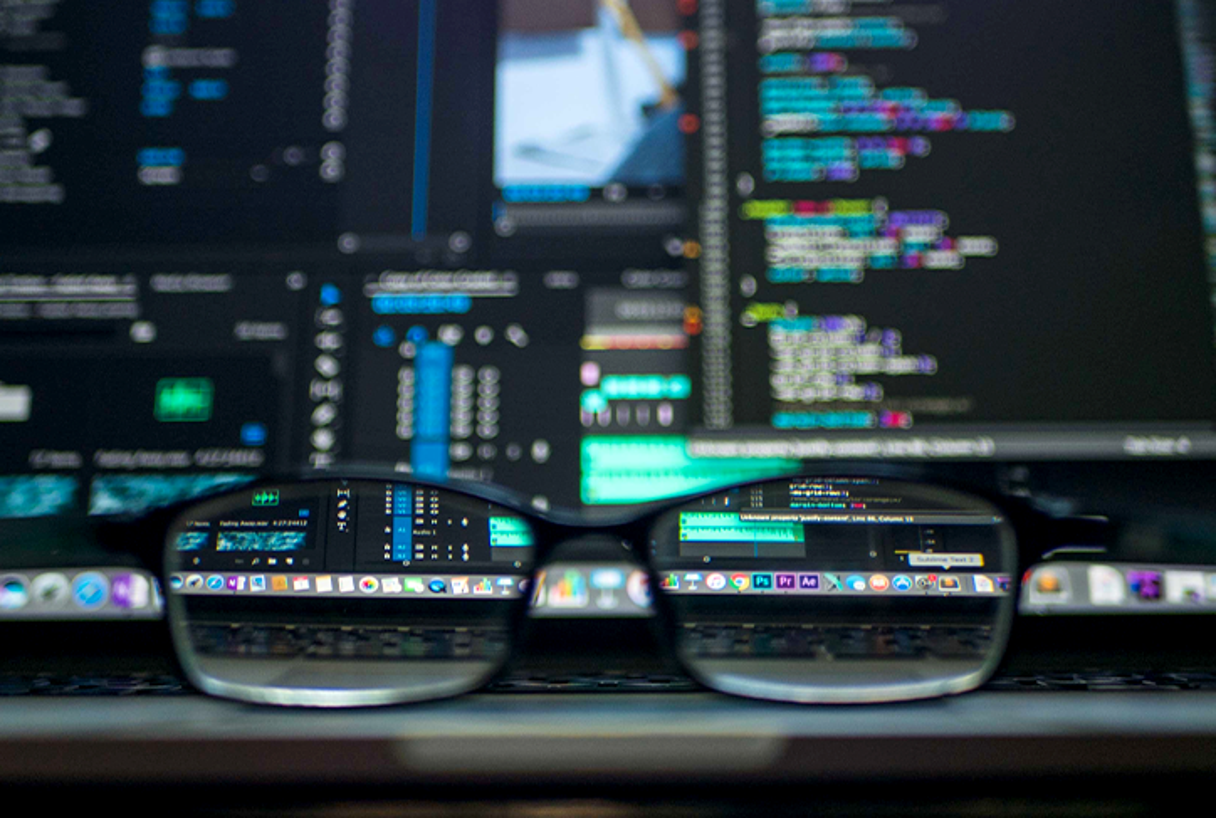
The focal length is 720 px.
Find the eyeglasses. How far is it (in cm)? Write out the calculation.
Position in the image: (492, 556)
Edges: (170, 590), (1016, 583)
Size in the image = sqrt((1016 - 170)**2 + (590 - 583)**2) = 846 px
Physical size ~ 12.3 cm
Distance = focal length * physical size / size in the image = 720 * 12.3 / 846 = 10.5 cm
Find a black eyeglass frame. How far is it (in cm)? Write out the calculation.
Position in the image: (568, 529)
Edges: (104, 543), (1085, 529)
Size in the image = sqrt((1085 - 104)**2 + (543 - 529)**2) = 981 px
Physical size ~ 14.1 cm
Distance = focal length * physical size / size in the image = 720 * 14.1 / 981 = 10.3 cm
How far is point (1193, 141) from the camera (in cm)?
14.5
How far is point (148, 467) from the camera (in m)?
0.137
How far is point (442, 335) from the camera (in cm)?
14.3
